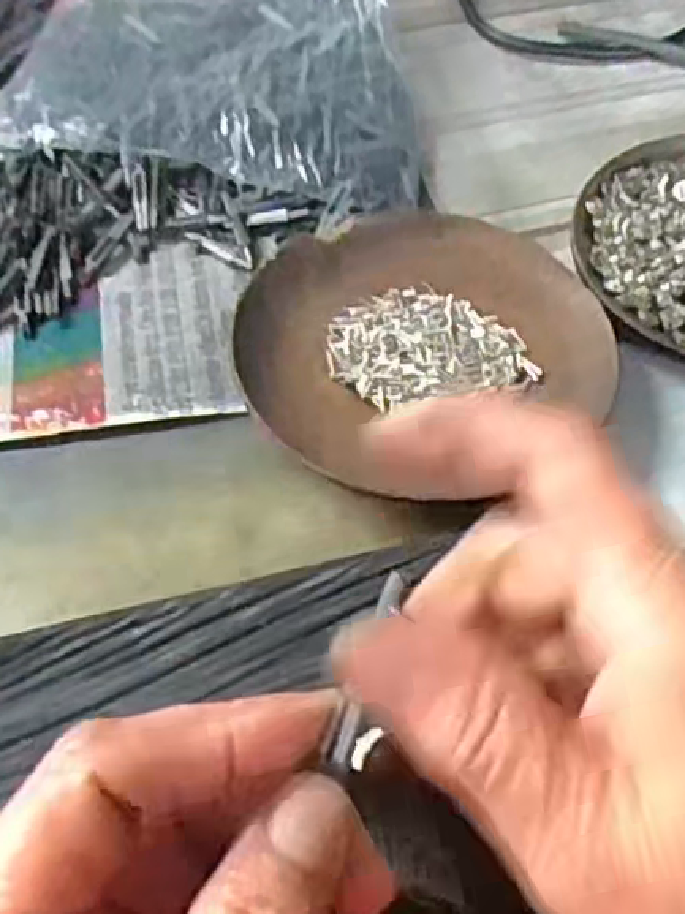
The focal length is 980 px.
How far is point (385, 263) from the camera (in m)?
0.30
